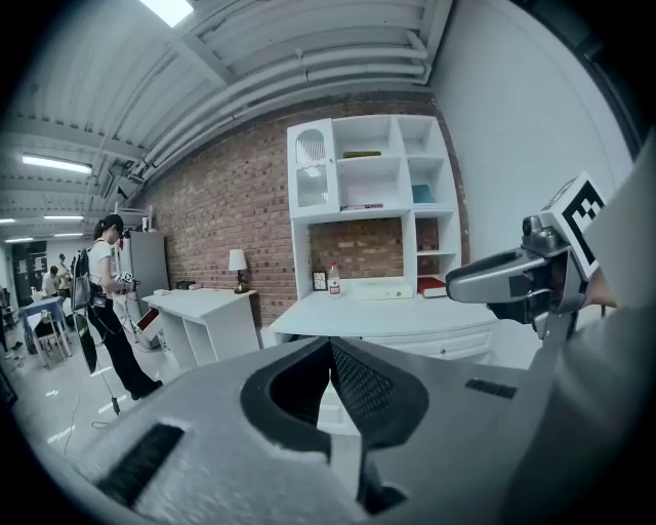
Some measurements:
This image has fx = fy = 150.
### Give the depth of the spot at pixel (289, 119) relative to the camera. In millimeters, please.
1151 mm.

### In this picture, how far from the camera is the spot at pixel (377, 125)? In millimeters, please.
842 mm.

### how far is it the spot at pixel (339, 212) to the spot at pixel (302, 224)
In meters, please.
0.332 m.

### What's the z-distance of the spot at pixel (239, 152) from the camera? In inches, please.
49.6 in.

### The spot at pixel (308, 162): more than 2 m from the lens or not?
No.

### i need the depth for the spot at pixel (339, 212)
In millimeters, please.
851 mm.

